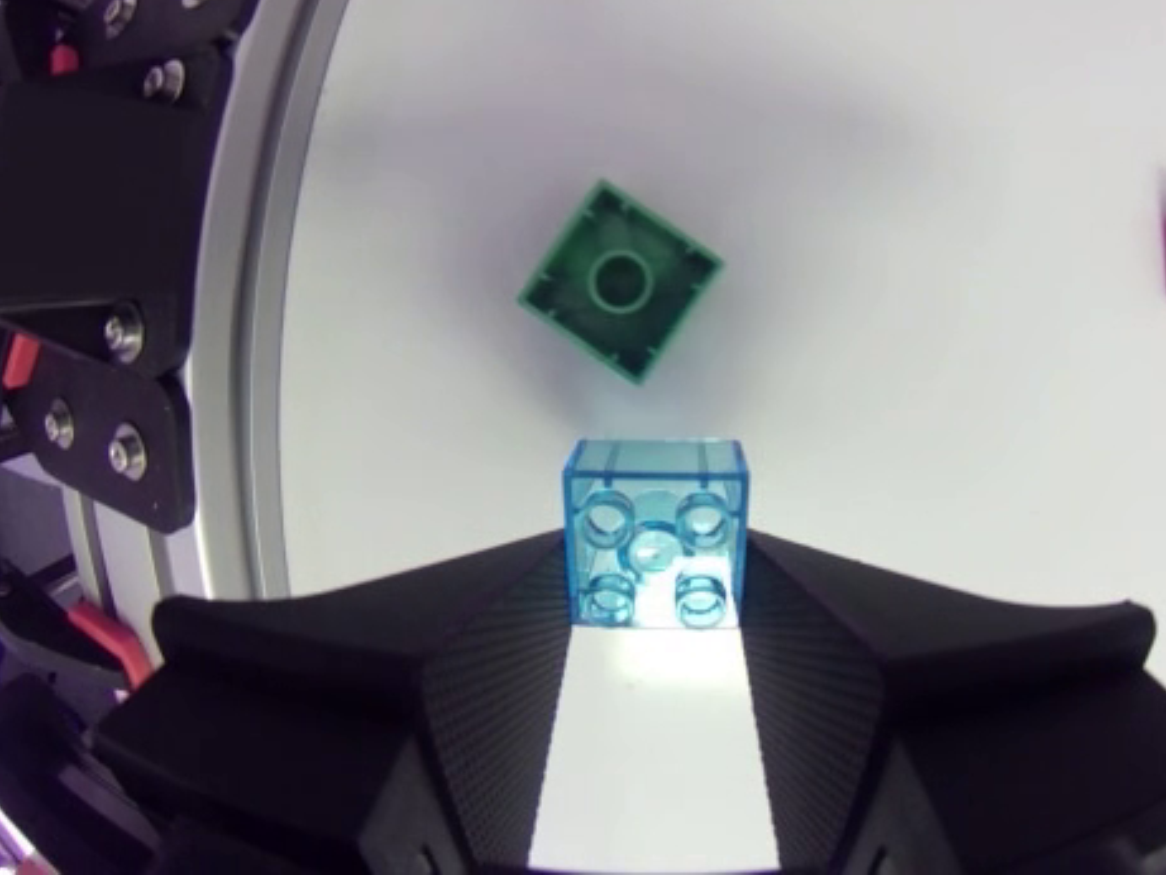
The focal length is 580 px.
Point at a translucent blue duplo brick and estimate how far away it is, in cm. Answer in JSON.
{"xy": [653, 491], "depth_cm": 9.3}
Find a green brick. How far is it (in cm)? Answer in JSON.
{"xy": [620, 279], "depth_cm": 12.0}
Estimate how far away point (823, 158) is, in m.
0.135
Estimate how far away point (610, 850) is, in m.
0.167
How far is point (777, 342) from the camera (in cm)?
14.1
